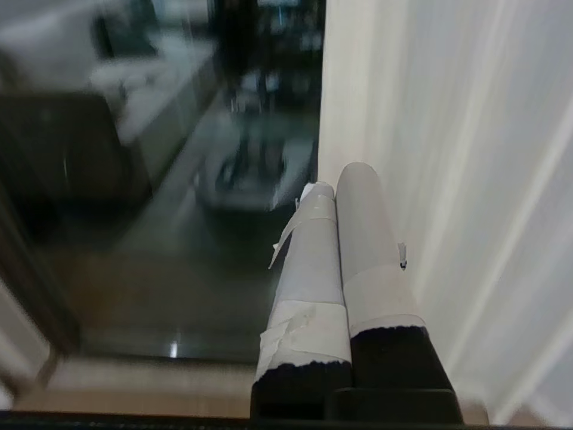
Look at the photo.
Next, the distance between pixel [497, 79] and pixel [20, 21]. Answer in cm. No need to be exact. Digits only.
82
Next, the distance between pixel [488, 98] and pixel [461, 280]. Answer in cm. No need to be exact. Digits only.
46
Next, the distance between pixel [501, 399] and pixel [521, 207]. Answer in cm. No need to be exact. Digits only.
82
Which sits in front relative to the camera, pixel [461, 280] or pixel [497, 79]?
pixel [497, 79]
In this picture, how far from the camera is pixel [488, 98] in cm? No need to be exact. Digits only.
57
